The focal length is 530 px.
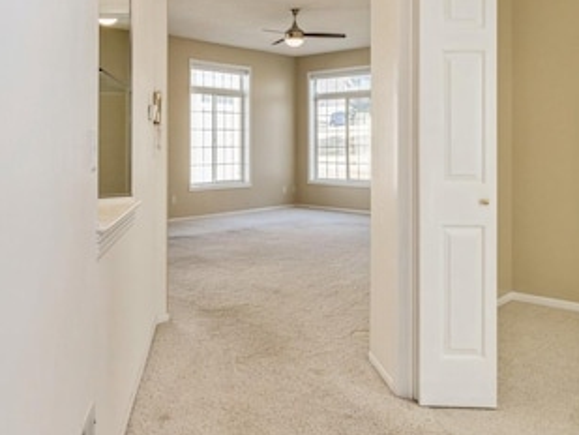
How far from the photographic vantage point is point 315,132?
10.2 m

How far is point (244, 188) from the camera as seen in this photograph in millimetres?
9417

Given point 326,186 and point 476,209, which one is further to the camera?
point 326,186

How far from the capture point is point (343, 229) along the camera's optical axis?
26.2 ft

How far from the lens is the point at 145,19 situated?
2760mm

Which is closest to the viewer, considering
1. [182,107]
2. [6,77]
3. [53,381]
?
[6,77]

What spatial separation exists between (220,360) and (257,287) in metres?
1.68

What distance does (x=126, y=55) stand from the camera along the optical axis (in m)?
2.35

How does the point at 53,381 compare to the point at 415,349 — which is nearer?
the point at 53,381

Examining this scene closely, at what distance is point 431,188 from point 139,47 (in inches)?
63.0

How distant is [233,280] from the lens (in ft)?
16.2

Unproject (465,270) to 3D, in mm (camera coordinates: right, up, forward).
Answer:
(798, -238, 2828)

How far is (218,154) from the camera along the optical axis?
8.96 m

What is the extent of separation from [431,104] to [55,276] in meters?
2.08

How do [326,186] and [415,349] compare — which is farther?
[326,186]

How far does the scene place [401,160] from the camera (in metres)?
2.80

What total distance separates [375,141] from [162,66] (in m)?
1.46

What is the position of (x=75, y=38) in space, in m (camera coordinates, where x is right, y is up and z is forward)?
(-0.60, 0.50, 1.37)

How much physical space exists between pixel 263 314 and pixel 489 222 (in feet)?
5.90

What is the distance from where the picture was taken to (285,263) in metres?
5.74

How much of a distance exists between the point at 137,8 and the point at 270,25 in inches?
203

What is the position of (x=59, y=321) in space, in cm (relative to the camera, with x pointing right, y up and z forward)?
(-56, -25, 122)

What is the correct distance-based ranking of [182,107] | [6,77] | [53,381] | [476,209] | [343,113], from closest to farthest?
[6,77], [53,381], [476,209], [182,107], [343,113]
